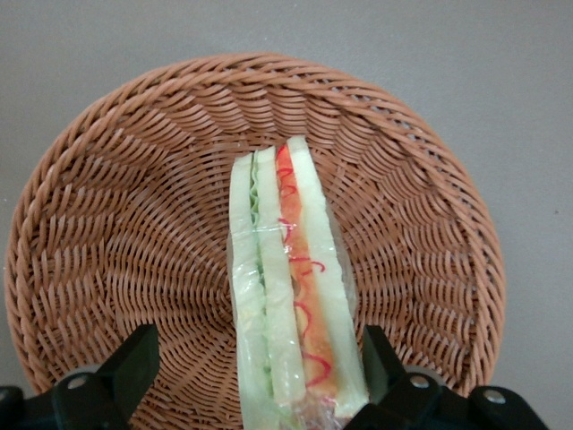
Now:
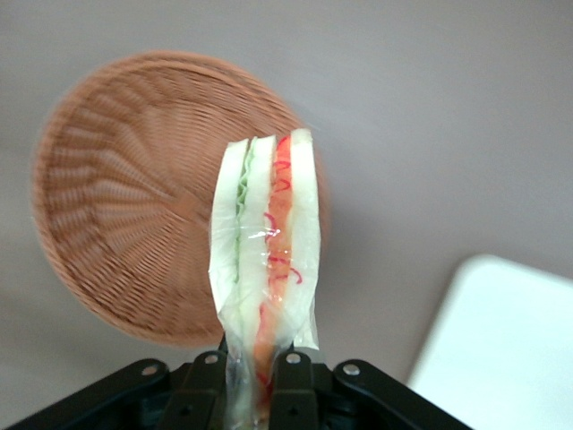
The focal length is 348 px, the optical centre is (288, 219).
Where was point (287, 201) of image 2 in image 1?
moved
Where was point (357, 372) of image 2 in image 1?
on the gripper
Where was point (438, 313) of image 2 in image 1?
out of view
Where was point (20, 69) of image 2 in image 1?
[22, 44]
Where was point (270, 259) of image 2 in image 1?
moved
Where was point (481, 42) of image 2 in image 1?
out of view
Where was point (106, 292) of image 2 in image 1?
hidden
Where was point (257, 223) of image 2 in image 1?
moved
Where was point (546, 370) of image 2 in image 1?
out of view
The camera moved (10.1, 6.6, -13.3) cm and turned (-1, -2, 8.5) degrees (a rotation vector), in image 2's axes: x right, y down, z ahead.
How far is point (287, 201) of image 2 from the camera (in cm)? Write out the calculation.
Match in image 1: it moved, so can't triangulate
Estimated depth ≈ 15.3 cm
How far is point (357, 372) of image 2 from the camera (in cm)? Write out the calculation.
Match in image 1: it moves with the camera, so can't triangulate
Estimated depth ≈ 10.6 cm
